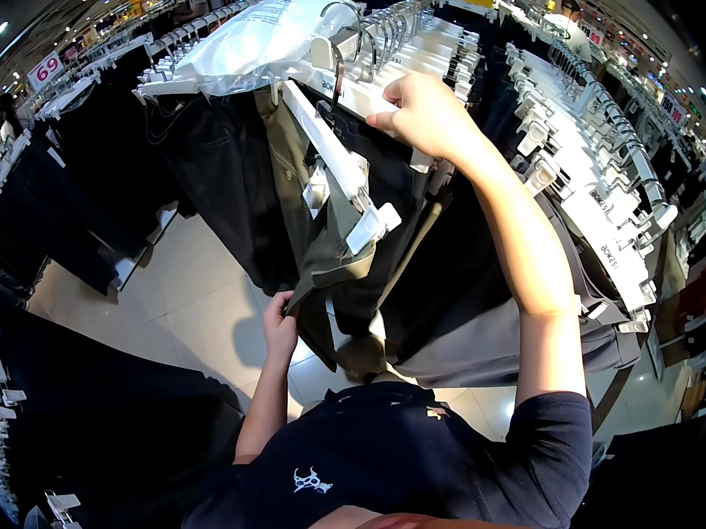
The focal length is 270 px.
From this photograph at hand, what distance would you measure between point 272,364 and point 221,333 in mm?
1169

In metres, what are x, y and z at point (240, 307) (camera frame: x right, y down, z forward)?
(-0.627, 0.247, 1.419)

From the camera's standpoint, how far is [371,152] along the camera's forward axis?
302mm

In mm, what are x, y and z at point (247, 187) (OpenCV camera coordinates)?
(-249, -183, 592)

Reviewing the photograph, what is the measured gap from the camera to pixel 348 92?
264 millimetres

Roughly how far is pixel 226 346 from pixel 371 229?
140.5cm

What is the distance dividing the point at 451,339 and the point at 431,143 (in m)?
0.521

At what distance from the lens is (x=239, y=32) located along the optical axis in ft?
0.784

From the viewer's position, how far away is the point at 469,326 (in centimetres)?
53.0

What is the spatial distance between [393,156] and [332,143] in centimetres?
6.8

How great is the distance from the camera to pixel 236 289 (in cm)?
145.5

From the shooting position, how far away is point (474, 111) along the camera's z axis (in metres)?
0.489

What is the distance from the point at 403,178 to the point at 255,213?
552 millimetres

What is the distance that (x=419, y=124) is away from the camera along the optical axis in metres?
0.204

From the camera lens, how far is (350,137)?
0.306 meters

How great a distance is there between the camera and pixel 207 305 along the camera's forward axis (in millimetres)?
1424

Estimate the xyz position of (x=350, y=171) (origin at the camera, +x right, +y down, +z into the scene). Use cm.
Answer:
(-0.1, -9.2, 25.8)

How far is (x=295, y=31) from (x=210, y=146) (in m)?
0.347
